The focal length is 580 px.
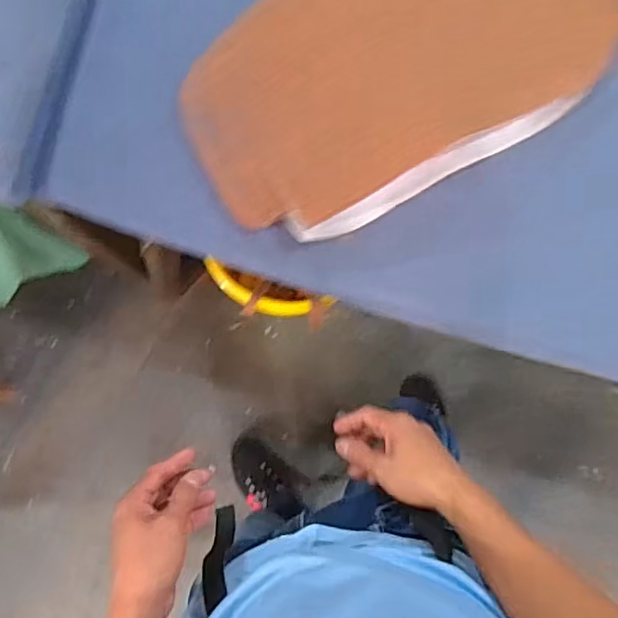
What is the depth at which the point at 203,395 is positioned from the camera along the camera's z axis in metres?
1.350

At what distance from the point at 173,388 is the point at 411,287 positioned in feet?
2.835

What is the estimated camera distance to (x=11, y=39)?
0.592 metres

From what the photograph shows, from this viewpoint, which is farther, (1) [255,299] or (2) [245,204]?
(1) [255,299]

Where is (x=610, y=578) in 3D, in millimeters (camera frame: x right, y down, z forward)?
(666, 615, 1427)

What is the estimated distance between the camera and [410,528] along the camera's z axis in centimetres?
56.4

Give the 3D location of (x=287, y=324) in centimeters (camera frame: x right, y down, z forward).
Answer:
(-6.4, 3.8, 136.9)

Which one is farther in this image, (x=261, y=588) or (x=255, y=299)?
(x=255, y=299)

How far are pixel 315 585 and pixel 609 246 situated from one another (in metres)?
0.495

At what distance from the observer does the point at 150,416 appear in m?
1.356

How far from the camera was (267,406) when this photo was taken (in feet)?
4.447

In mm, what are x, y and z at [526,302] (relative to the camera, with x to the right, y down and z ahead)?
(228, -6, 678)

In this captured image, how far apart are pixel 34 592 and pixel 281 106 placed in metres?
1.299

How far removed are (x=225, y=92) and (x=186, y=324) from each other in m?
0.840

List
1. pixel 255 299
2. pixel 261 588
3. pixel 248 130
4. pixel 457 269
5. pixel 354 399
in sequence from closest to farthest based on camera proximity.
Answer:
pixel 261 588 < pixel 248 130 < pixel 457 269 < pixel 255 299 < pixel 354 399

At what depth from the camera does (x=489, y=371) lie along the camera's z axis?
54.48 inches

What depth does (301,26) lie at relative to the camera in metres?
0.566

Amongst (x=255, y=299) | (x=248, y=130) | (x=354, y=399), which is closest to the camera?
(x=248, y=130)

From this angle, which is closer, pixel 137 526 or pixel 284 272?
pixel 137 526

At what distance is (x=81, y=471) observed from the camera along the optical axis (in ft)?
4.387

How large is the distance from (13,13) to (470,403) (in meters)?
1.176

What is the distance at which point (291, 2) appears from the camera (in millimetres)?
565

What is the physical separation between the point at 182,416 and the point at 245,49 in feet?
3.150
